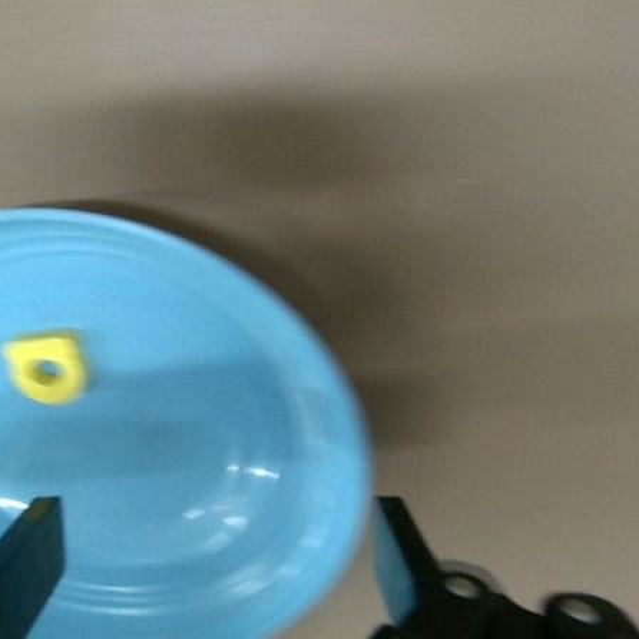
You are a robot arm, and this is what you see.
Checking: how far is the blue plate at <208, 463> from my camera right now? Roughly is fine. About 213 millimeters from the camera.
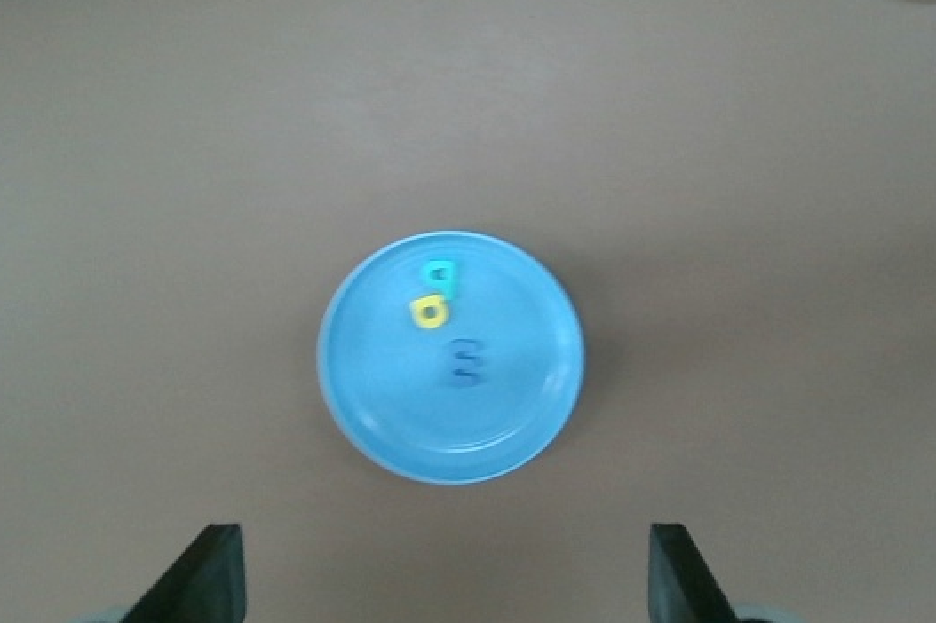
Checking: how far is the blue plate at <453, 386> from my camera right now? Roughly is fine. About 540 millimeters from the camera.
